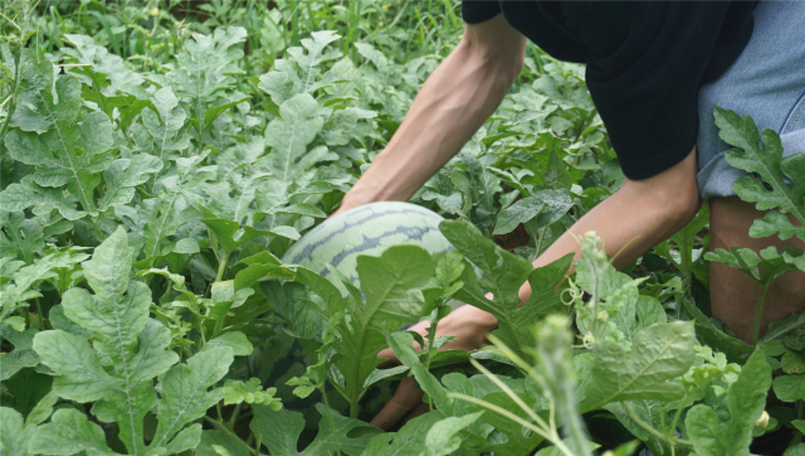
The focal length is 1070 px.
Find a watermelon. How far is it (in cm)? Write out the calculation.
Location: (366, 237)
Endpoints: (283, 256), (442, 219)
Span in pixels = √((442 − 283)² + (256 − 219)²) = 163 px
Physical span ≈ 21.5 cm
Depth = focal length × physical span / span in pixels = 1070 × 21.5 / 163 = 141.1 cm
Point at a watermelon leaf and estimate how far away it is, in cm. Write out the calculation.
Location: (371, 311)
Endpoints: (332, 383), (406, 246)
Span in pixels = √((406 − 332)² + (383 − 246)²) = 156 px
Physical span ≈ 16.2 cm
Depth = focal length × physical span / span in pixels = 1070 × 16.2 / 156 = 111.1 cm
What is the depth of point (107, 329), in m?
1.069
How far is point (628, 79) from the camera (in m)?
1.224
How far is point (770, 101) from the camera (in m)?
1.335
